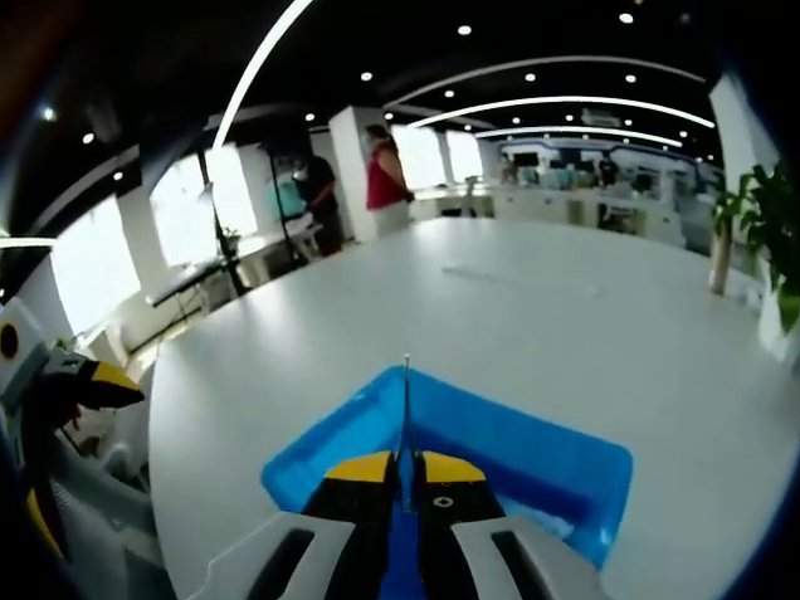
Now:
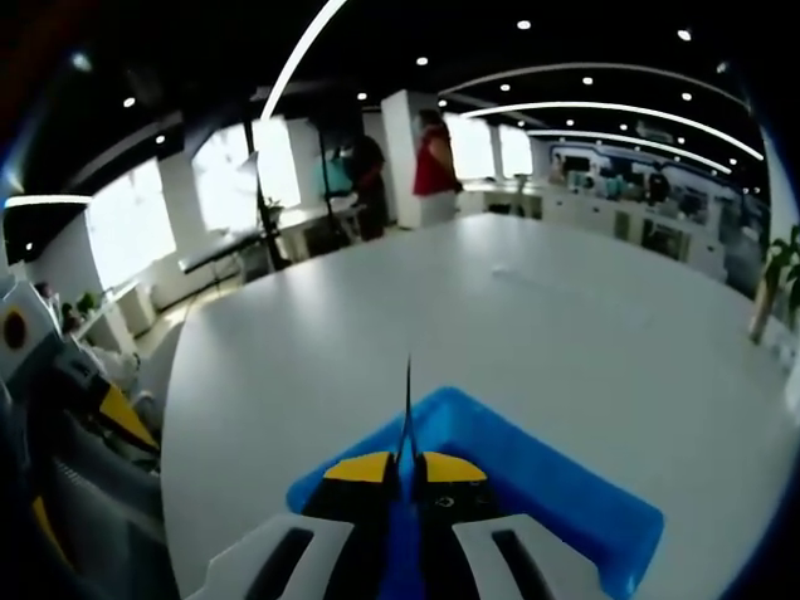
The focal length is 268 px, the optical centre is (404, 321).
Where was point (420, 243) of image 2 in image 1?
[377, 253]
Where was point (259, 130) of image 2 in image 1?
[212, 160]
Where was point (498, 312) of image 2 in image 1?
[457, 305]
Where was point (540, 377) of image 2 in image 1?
[505, 356]
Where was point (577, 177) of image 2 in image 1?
[528, 173]
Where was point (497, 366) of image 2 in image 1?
[462, 352]
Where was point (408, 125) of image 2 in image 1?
[356, 141]
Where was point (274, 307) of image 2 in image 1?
[242, 329]
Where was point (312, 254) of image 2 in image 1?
[273, 277]
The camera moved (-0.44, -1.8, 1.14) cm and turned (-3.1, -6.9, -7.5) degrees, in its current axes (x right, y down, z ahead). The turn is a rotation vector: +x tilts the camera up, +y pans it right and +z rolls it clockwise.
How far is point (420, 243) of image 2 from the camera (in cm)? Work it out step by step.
Same point in image 1: (377, 253)
Lens distortion: small
With the camera's turn undone = (377, 253) rotated by (3.1, 6.9, 7.5) degrees = (419, 237)
Disparity in y = 237 − 243 = -6 px, too small to triangulate
Depth by eye ≈ 70.2 cm
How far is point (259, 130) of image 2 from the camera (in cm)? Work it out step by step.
Same point in image 1: (212, 160)
Lens distortion: too large to triangulate
Depth by eye ≈ 277.2 cm
